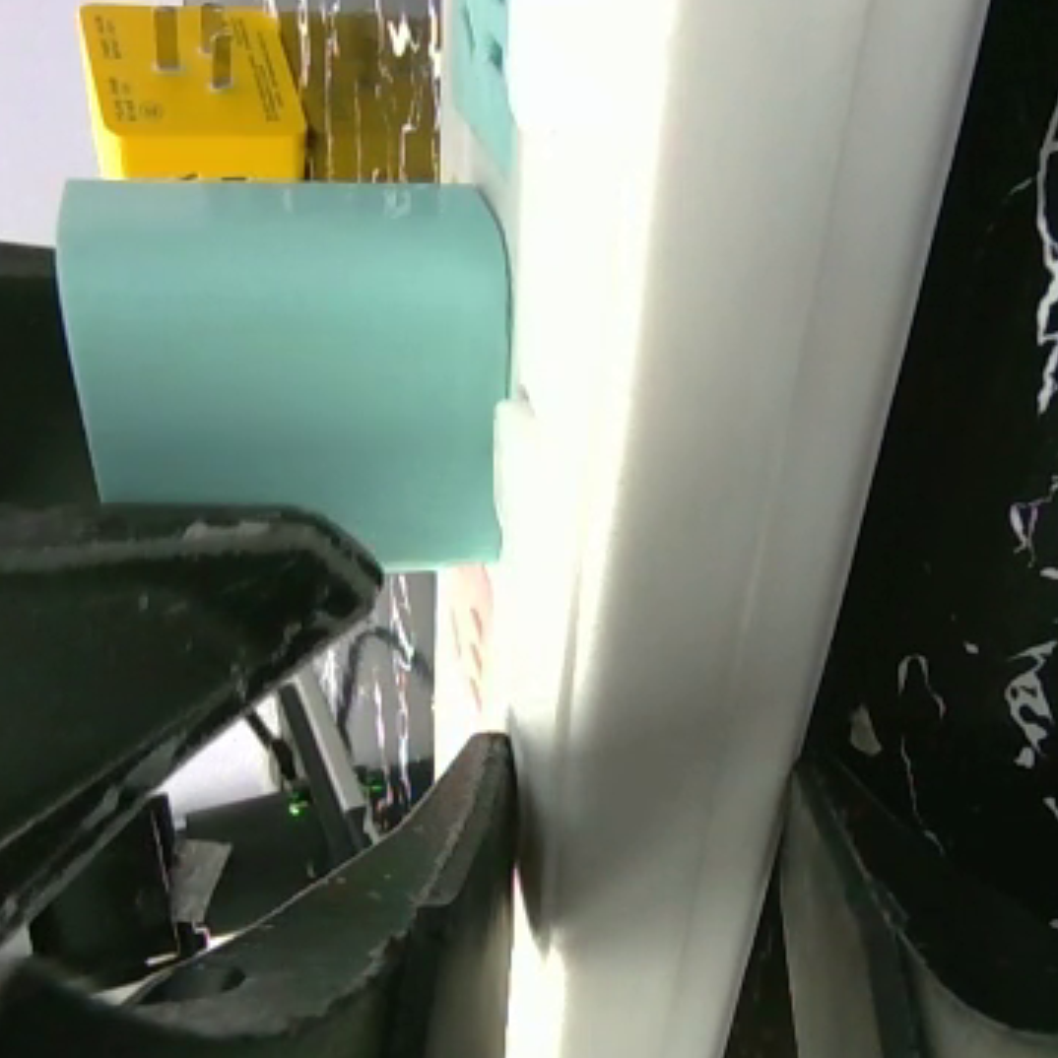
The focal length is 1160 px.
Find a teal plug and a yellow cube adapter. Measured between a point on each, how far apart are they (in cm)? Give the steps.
Teal plug: pixel (282, 344), depth ≈ 11.9 cm
Yellow cube adapter: pixel (190, 81), depth ≈ 35.2 cm
Offset across the image ≈ 17.2 cm
Depth offset = 35.2 − 11.9 = 23.3 cm
Total distance = √(offset across the image² + depth offset²) = √(17.2² + 23.3²) = 29.0 cm
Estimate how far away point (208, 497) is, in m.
0.125
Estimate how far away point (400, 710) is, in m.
0.393
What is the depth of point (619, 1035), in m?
0.147
